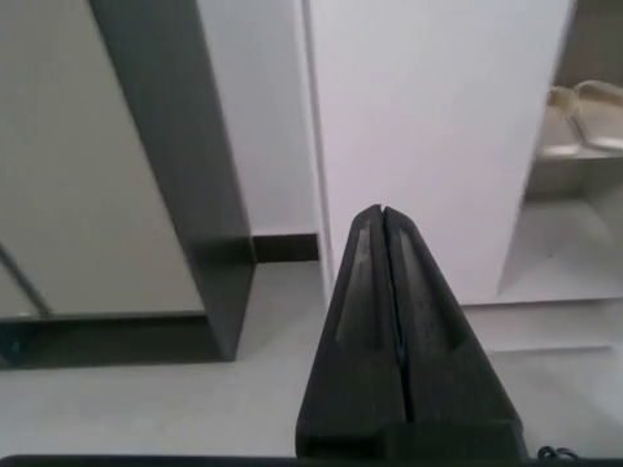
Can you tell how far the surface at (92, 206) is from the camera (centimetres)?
47.9 cm

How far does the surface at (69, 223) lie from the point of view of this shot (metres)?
0.496 m

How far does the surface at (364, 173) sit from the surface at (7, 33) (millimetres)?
325 mm

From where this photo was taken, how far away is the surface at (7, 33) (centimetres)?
37.2 cm

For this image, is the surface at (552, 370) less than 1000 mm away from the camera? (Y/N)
Y

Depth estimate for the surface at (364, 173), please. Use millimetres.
435 mm

